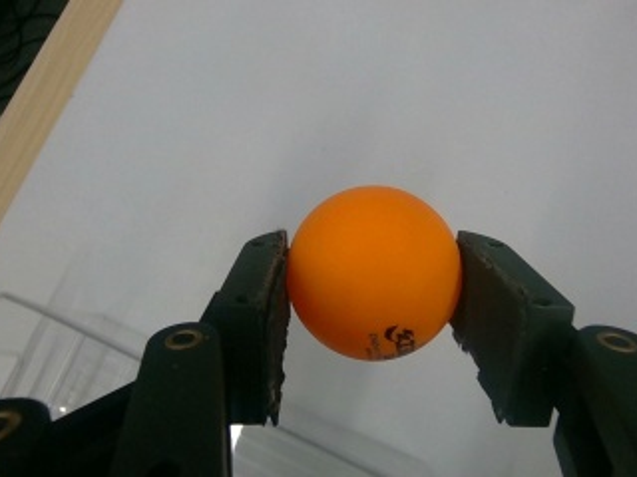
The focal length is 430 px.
camera-to-surface at column 219, row 30 minus camera-to-surface at column 415, row 428? In inches, please.
5.1 inches
camera-to-surface at column 8, row 161 minus camera-to-surface at column 472, row 418? In inches, please.
7.1 inches
camera-to-surface at column 26, row 279 minus camera-to-surface at column 62, row 408? In inches, please.
1.8 inches
How far into the scene is the surface at column 30, row 338, counting from the camera? In inches, please.
12.9 inches
What is the direct line distance between the surface at column 415, row 428 and the surface at column 30, row 338? In inches, please.
11.2 inches
Determine the distance from the surface at column 219, row 30 to the surface at column 62, row 408. In inches, please.
12.5 inches
